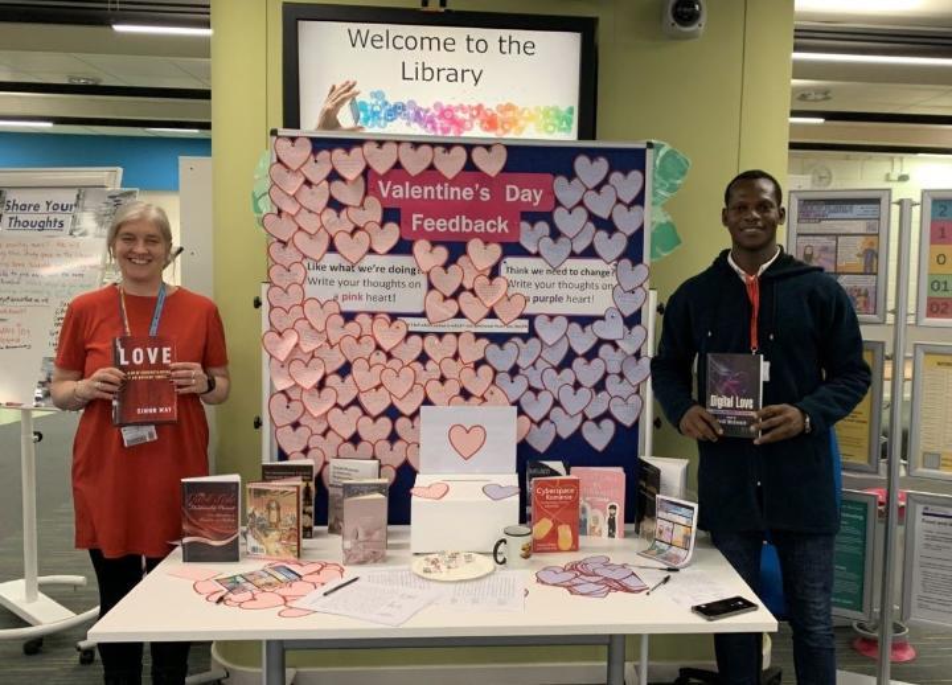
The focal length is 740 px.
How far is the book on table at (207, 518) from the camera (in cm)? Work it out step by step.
Endpoints: (211, 475), (211, 562)
Physical size ~ 23.2 cm
Size in pixels = 562 - 475 = 87 px
Depth = focal length * physical size / size in pixels = 740 * 23.2 / 87 = 197.3 cm
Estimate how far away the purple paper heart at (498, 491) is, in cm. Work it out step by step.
Endpoints: (482, 492), (519, 492)
Physical size ~ 10.2 cm
Size in pixels = 519 - 482 = 37 px
Depth = focal length * physical size / size in pixels = 740 * 10.2 / 37 = 204.0 cm
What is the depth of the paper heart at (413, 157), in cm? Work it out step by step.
Endpoints: (398, 158), (432, 158)
Physical size ~ 10.1 cm
Size in pixels = 432 - 398 = 34 px
Depth = focal length * physical size / size in pixels = 740 * 10.1 / 34 = 219.8 cm
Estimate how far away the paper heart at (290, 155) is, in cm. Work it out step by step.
Endpoints: (274, 149), (311, 149)
Physical size ~ 10.9 cm
Size in pixels = 311 - 274 = 37 px
Depth = focal length * physical size / size in pixels = 740 * 10.9 / 37 = 218.0 cm
